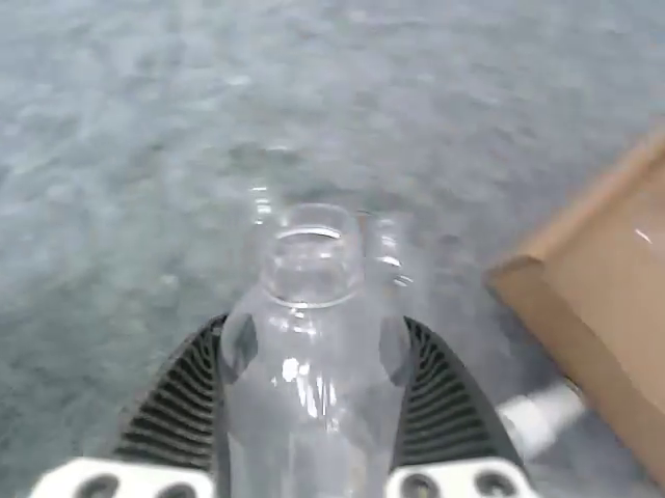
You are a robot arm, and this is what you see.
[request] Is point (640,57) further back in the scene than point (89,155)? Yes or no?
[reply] Yes.
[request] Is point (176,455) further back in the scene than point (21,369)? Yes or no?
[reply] No.
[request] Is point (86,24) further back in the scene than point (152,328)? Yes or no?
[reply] Yes.
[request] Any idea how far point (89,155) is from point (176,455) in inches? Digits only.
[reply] 8.2
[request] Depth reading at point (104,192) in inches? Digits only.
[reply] 9.5
